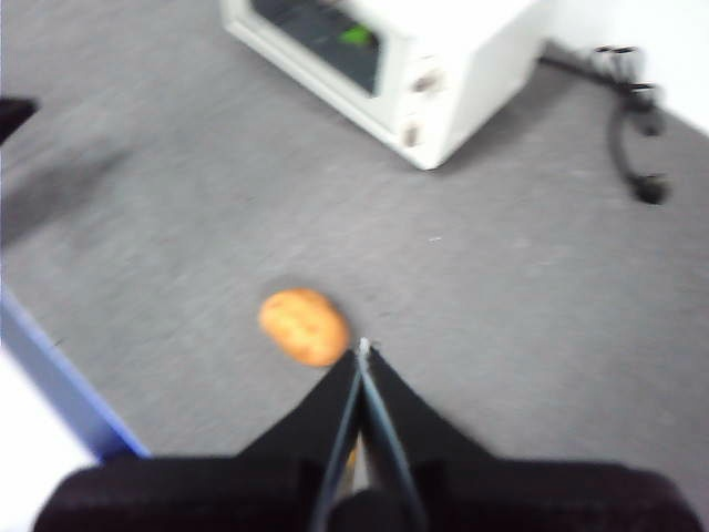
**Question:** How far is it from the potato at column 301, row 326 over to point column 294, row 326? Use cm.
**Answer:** About 0.7 cm apart.

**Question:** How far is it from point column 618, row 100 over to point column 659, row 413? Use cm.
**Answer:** About 45.0 cm apart.

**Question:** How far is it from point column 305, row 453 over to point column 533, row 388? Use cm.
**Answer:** About 48.4 cm apart.

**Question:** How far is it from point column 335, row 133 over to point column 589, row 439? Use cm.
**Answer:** About 45.8 cm apart.

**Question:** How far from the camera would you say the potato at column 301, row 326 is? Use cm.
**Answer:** Roughly 47.0 cm from the viewpoint.

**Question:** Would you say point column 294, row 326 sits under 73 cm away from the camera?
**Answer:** Yes.

